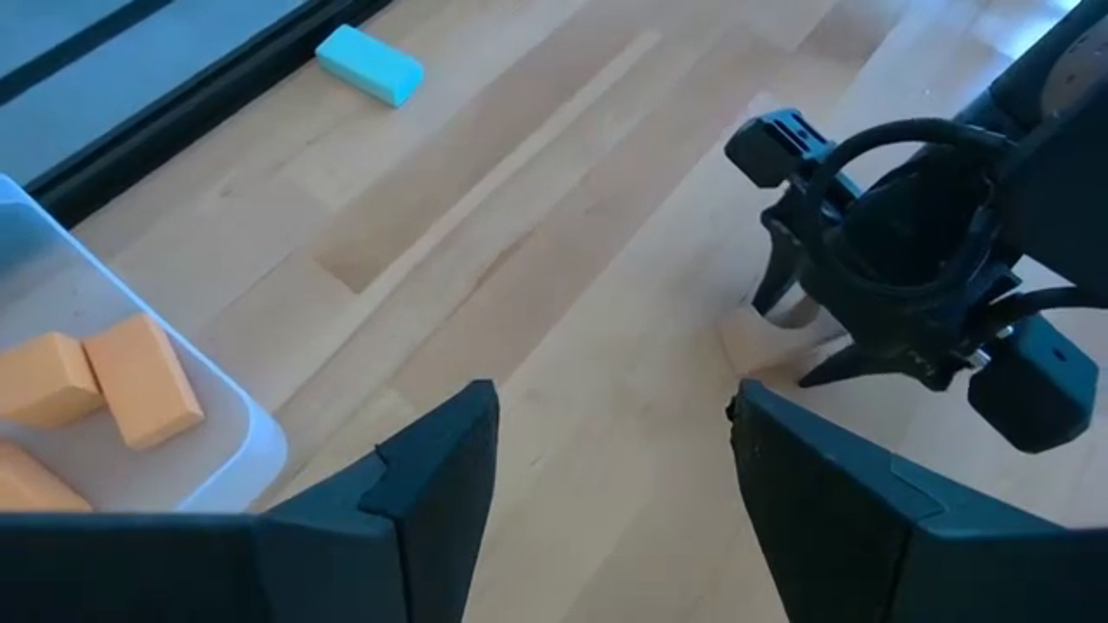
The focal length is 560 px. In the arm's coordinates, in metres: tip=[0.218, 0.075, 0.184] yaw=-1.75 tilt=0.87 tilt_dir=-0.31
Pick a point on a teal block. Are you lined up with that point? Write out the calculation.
Teal block: at (355, 57)
Going straight down, the gripper lands at: (522, 543)
Offset right in the picture ≈ -0.119 m
Offset up in the picture ≈ 0.282 m
Picture right, in the arm's axes = (cos(yaw), sin(yaw)) = (cos(-1.75), sin(-1.75)) = (-0.178, -0.984)
Picture up, in the arm's axes = (-sin(yaw), cos(yaw)) = (0.984, -0.178)
Move = offset right × picture right + offset up × picture up = -0.119 × (-0.178, -0.984) + 0.282 × (0.984, -0.178) = (0.299, 0.067) m
New position = tip + move = (0.218, 0.075) + (0.299, 0.067) = (0.517, 0.142) m
Length of the move = √(0.299² + 0.067²) = 0.306 m
Lined up (within 0.02 m)? 0.306 ≥ 0.02, so no
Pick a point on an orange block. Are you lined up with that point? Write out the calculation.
Orange block: at (135, 366)
Going straight down, the gripper lands at: (522, 543)
Offset right in the picture ≈ -0.185 m
Offset up in the picture ≈ 0.071 m
Picture right, in the arm's axes = (cos(yaw), sin(yaw)) = (cos(-1.75), sin(-1.75)) = (-0.178, -0.984)
Picture up, in the arm's axes = (-sin(yaw), cos(yaw)) = (0.984, -0.178)
Move = offset right × picture right + offset up × picture up = -0.185 × (-0.178, -0.984) + 0.071 × (0.984, -0.178) = (0.103, 0.169) m
New position = tip + move = (0.218, 0.075) + (0.103, 0.169) = (0.321, 0.244) m
Length of the move = √(0.103² + 0.169²) = 0.198 m
Lined up (within 0.02 m)? 0.198 ≥ 0.02, so no
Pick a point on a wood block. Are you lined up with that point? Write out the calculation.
Wood block: at (37, 492)
Going straight down, the gripper lands at: (522, 543)
Offset right in the picture ≈ -0.200 m
Offset up in the picture ≈ 0.012 m
Picture right, in the arm's axes = (cos(yaw), sin(yaw)) = (cos(-1.75), sin(-1.75)) = (-0.178, -0.984)
Picture up, in the arm's axes = (-sin(yaw), cos(yaw)) = (0.984, -0.178)
Move = offset right × picture right + offset up × picture up = -0.200 × (-0.178, -0.984) + 0.012 × (0.984, -0.178) = (0.047, 0.195) m
New position = tip + move = (0.218, 0.075) + (0.047, 0.195) = (0.265, 0.270) m
Length of the move = √(0.047² + 0.195²) = 0.201 m
Lined up (within 0.02 m)? 0.201 ≥ 0.02, so no
